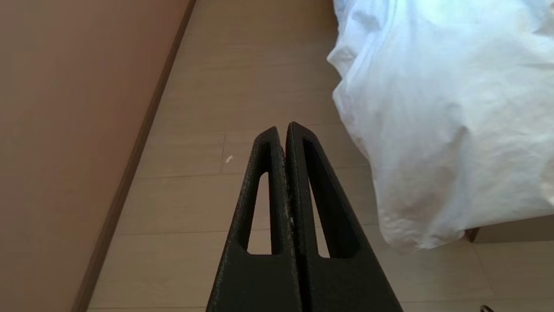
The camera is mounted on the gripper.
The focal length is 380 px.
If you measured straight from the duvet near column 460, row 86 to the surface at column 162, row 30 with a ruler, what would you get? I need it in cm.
125.3
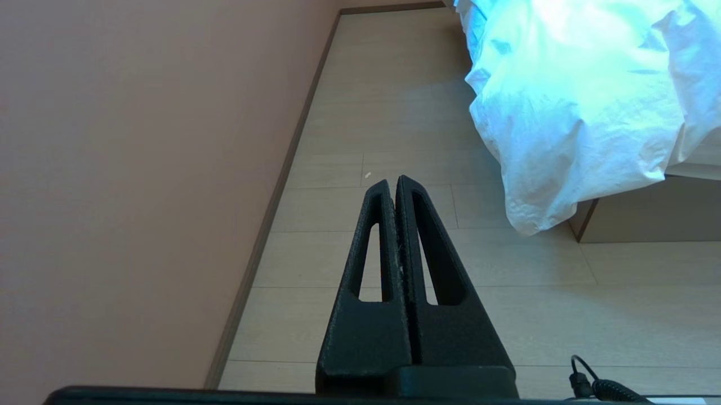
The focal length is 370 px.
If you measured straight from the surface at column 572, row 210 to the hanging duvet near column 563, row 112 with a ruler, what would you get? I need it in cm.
17.6
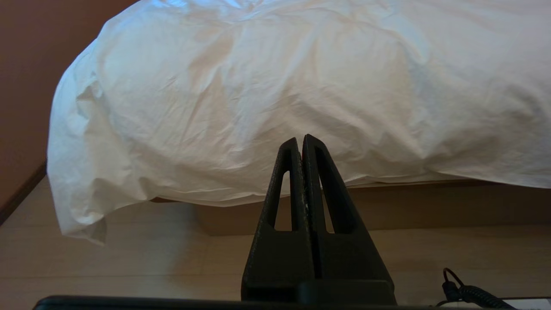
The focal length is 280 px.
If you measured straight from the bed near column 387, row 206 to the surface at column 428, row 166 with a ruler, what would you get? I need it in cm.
31.2
